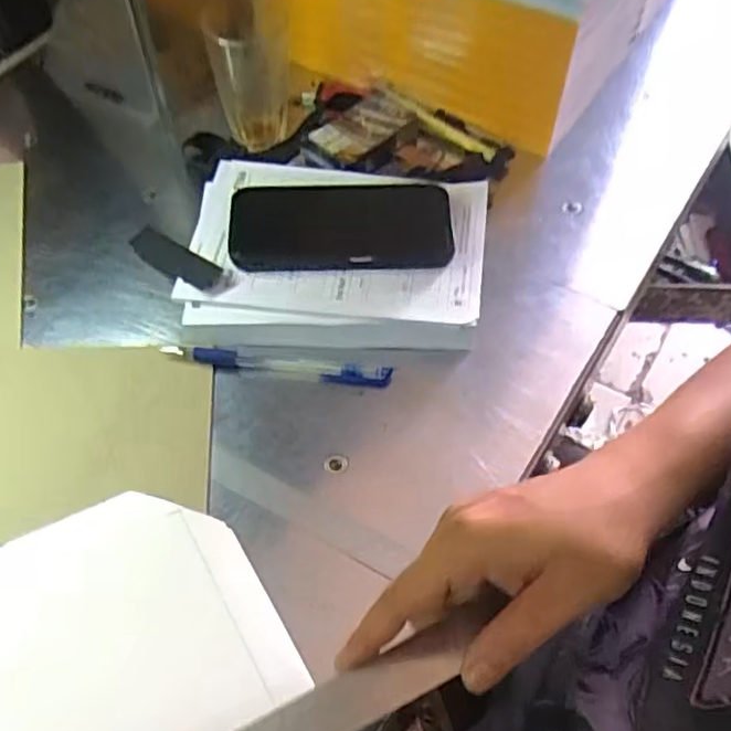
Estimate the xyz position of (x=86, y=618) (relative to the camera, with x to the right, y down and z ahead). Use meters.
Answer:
(-0.160, 0.148, 0.388)

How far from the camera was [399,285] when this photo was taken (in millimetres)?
531

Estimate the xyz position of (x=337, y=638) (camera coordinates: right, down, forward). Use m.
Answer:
(-0.016, 0.158, 0.381)

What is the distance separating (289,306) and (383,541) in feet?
0.60

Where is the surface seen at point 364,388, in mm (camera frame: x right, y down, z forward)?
(0, 22, 497)

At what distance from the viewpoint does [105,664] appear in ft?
1.23

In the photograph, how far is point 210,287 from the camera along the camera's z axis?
0.53m

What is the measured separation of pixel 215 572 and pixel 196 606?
0.02 m

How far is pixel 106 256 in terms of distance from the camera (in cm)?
57.2

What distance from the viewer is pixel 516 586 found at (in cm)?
31.5

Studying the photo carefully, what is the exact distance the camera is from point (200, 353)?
50.7 centimetres

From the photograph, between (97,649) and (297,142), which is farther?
(297,142)

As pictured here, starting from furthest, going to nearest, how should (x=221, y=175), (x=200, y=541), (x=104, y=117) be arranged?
(x=104, y=117) → (x=221, y=175) → (x=200, y=541)

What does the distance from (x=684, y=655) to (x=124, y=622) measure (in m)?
0.30

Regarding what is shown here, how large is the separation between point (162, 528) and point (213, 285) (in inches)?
7.28

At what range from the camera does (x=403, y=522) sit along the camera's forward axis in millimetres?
436

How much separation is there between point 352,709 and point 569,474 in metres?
0.16

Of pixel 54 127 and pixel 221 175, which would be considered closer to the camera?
pixel 221 175

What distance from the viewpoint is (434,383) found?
19.48 inches

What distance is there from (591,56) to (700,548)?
17.40 inches

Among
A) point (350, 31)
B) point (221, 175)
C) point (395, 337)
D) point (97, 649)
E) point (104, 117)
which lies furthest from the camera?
point (104, 117)

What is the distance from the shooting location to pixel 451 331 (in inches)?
19.93

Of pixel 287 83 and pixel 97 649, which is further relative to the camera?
pixel 287 83
